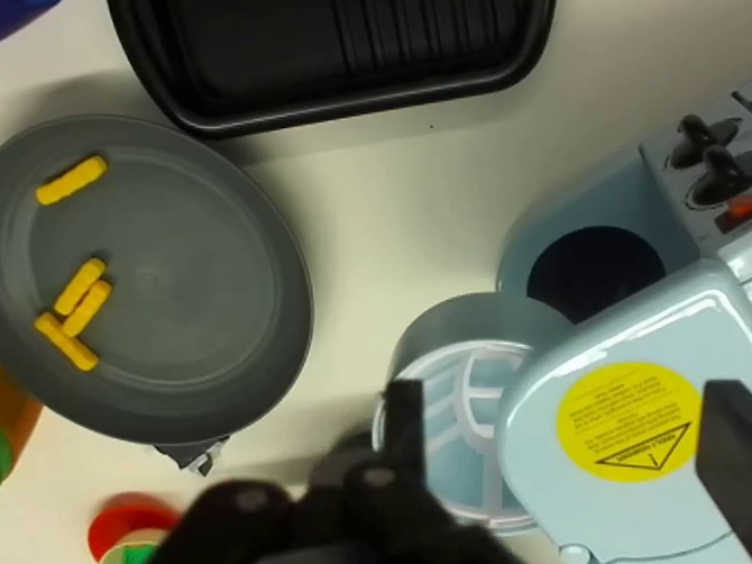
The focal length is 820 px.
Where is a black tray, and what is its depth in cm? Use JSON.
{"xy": [296, 17], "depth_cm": 51.5}
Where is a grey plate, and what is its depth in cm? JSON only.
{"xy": [196, 334], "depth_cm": 62.9}
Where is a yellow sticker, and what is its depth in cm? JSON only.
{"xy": [631, 407], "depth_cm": 36.5}
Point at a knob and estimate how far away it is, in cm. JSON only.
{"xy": [686, 152], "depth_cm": 45.0}
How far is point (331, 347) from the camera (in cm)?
63.7
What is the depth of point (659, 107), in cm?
52.4
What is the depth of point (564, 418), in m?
0.37
